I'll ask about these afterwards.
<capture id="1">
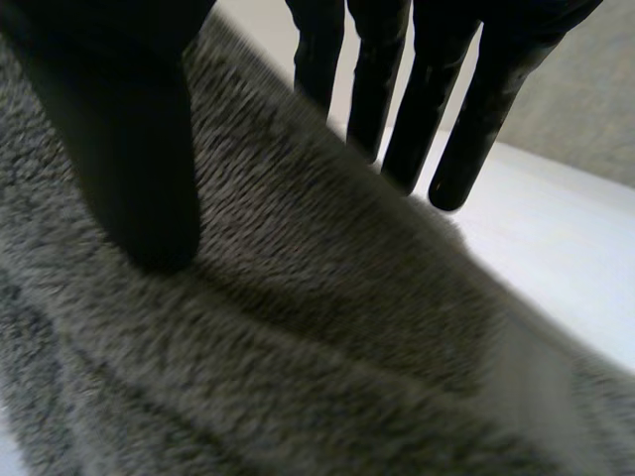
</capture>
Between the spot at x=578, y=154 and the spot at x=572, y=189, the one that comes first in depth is the spot at x=572, y=189.
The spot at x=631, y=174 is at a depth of 544 mm.
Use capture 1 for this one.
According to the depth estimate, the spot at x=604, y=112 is 571 mm from the camera.
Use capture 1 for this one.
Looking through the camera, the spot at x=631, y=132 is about 541 mm away.
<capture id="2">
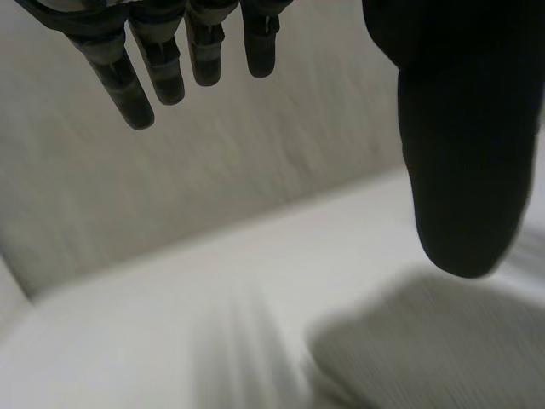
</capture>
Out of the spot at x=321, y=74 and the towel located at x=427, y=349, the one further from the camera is the spot at x=321, y=74.
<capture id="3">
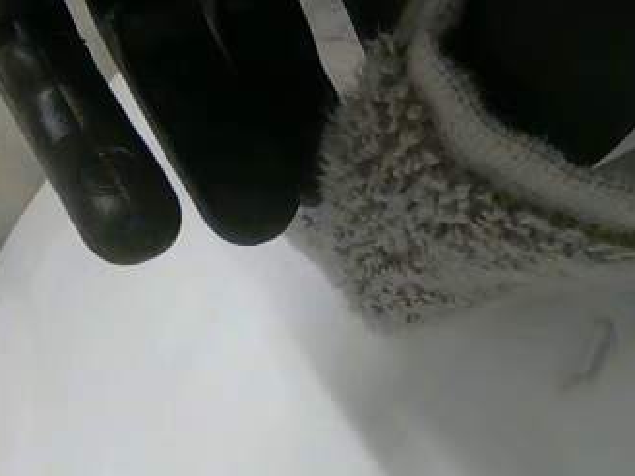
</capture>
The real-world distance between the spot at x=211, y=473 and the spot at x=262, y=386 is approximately 32 mm.
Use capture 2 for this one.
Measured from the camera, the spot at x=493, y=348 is 316 mm away.
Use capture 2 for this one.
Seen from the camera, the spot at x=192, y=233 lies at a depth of 701 mm.
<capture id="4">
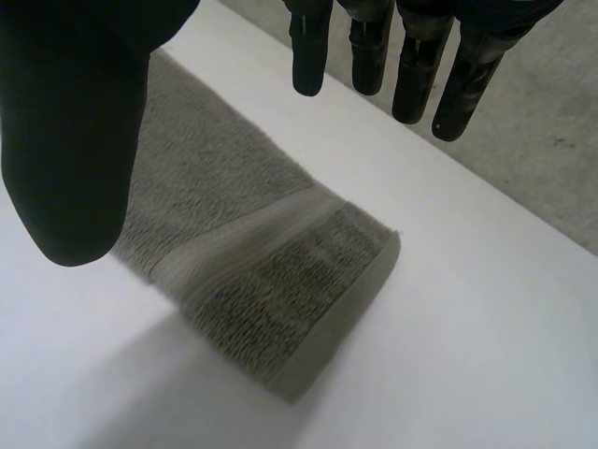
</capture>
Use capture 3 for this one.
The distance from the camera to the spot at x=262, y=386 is 243 mm.
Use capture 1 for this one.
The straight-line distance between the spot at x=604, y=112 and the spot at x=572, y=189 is 175 mm.
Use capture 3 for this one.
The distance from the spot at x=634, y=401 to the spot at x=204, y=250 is 214 mm.
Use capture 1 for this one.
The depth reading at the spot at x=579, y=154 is 606 mm.
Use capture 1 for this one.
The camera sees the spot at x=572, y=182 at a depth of 528 mm.
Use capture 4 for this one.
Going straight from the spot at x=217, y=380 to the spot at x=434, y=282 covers 209 mm.
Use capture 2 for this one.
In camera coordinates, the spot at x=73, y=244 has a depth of 654 mm.
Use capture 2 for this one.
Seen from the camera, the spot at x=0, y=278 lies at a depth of 596 mm.
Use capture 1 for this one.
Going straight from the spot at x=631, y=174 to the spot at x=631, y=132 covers 57 mm.
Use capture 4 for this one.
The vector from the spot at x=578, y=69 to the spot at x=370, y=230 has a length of 427 mm.
